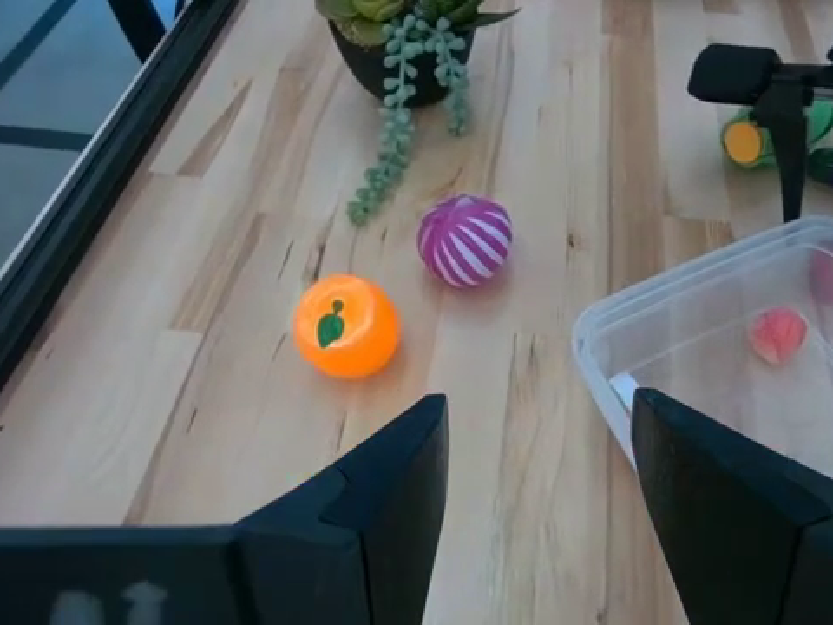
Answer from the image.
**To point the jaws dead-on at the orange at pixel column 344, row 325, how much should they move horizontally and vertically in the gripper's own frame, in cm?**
left 7.9 cm, down 4.1 cm

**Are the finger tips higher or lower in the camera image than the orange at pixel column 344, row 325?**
lower

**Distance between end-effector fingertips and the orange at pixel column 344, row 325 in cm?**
18.2 cm

